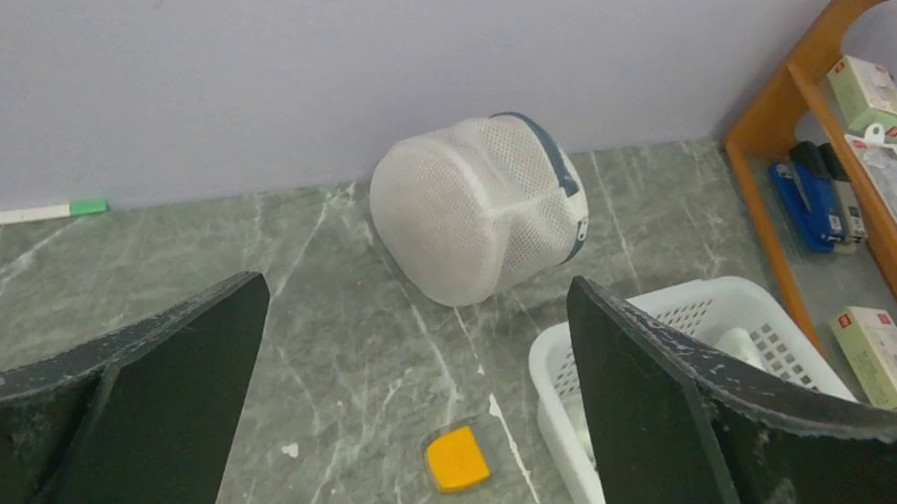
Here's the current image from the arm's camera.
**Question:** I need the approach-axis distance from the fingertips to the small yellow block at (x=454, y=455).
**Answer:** 0.061 metres.

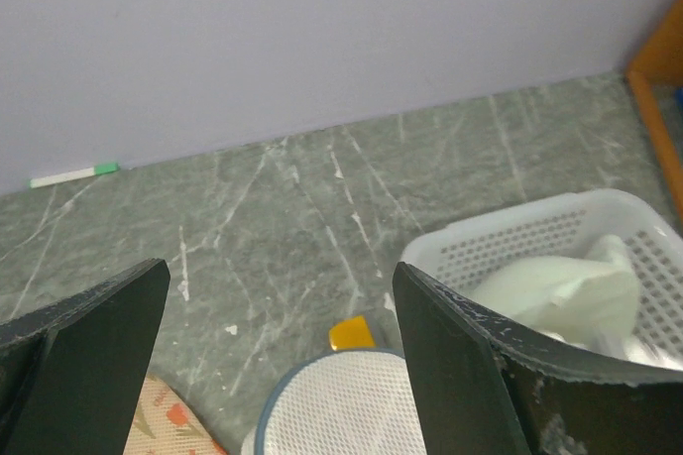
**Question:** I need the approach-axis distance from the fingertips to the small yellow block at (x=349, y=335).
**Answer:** 0.107 metres.

